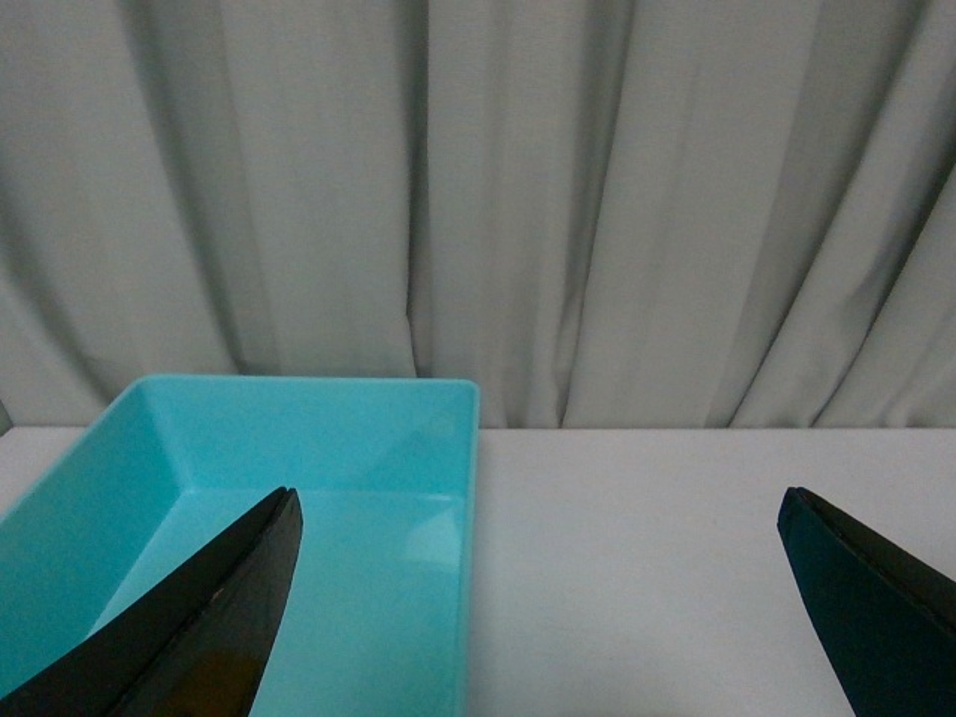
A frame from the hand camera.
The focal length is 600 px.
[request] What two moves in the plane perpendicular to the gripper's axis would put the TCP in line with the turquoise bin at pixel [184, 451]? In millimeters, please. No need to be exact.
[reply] Left by 228 mm, down by 208 mm
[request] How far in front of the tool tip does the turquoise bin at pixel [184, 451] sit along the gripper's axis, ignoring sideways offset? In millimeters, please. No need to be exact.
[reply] 277 mm
